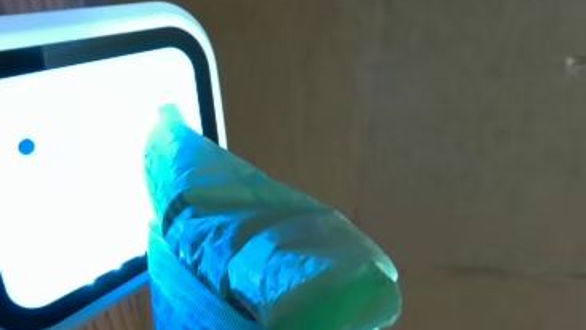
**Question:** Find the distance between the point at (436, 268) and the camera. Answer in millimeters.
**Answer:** 242 millimeters

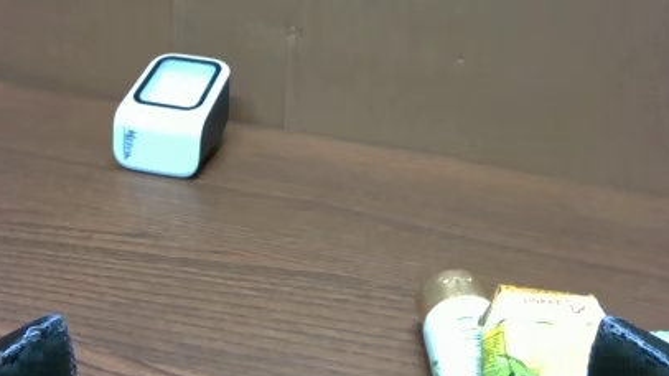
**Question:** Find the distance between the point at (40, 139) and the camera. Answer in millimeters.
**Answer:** 566 millimeters

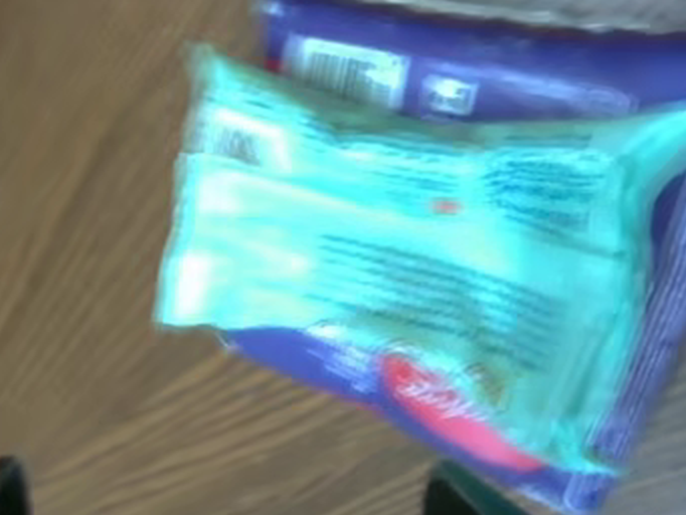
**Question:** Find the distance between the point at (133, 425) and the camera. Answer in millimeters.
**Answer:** 355 millimeters

